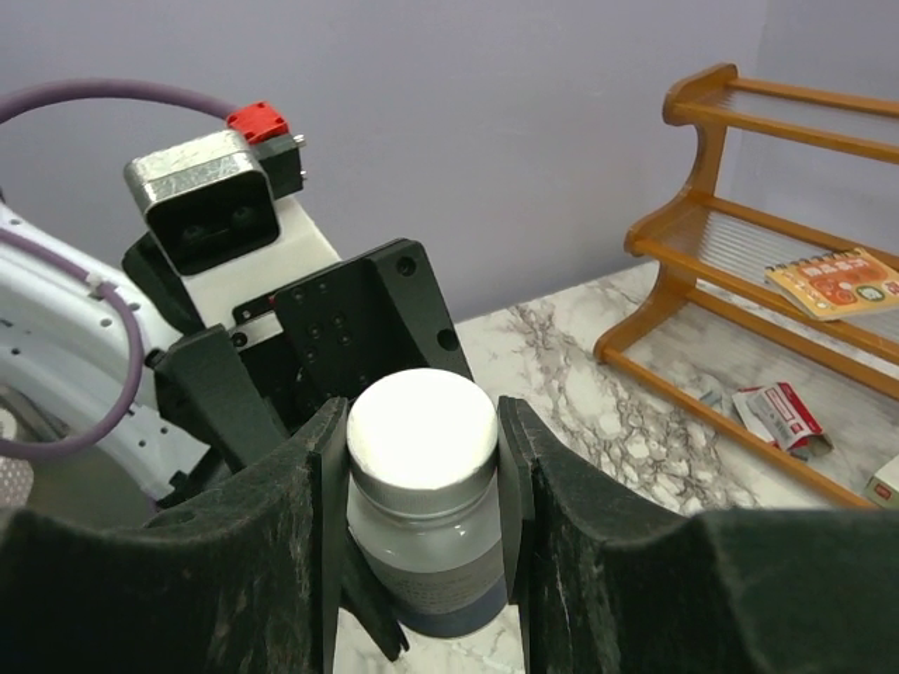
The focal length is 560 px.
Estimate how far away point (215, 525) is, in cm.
7.1
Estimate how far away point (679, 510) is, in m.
0.073
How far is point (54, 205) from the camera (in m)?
0.568
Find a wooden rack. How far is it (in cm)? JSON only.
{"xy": [712, 101], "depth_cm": 53.8}
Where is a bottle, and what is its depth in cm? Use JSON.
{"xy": [423, 509], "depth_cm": 13.2}
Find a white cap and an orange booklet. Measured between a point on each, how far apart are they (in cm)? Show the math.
White cap: pixel (423, 431), depth ≈ 13.7 cm
Orange booklet: pixel (847, 284), depth ≈ 48.7 cm
Offset in the image plane ≈ 36.6 cm
Depth offset = 48.7 − 13.7 = 35.0 cm
Straight-line distance = √(offset in the image plane² + depth offset²) = √(36.6² + 35.0²) = 50.6 cm
